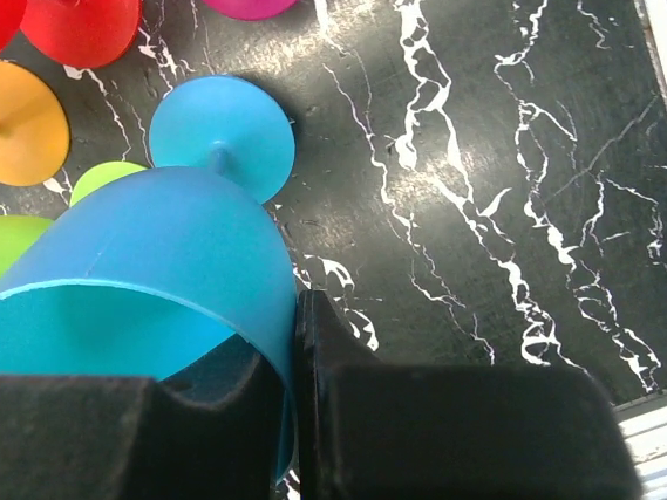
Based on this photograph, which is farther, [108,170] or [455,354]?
[455,354]

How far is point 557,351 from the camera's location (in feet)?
1.08

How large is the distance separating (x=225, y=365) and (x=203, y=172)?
0.07 metres

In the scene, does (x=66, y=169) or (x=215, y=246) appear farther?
(x=66, y=169)

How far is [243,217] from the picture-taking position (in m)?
0.12

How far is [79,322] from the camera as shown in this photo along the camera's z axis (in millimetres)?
131

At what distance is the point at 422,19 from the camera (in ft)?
0.82

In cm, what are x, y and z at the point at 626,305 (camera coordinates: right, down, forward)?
(19.7, 3.7, 31.4)

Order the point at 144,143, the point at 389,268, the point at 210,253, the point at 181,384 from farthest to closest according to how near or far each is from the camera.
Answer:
1. the point at 389,268
2. the point at 144,143
3. the point at 210,253
4. the point at 181,384

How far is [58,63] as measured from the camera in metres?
0.26

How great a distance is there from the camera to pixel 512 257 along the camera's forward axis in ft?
0.99

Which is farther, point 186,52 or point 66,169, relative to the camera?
point 66,169

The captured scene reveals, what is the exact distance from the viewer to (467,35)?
0.25 m

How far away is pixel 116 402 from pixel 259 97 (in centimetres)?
21.3

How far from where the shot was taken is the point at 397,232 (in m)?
0.30

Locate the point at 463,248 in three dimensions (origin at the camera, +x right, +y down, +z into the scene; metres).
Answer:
(0.084, -0.001, 0.300)

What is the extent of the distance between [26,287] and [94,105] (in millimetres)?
226

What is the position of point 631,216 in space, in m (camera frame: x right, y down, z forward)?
(0.186, -0.021, 0.290)

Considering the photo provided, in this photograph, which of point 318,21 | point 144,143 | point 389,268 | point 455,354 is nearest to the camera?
point 318,21

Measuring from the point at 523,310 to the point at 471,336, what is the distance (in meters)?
0.04

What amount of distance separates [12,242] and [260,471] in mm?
127

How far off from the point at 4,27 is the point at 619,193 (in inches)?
12.67

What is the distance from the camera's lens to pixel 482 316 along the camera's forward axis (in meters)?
0.32
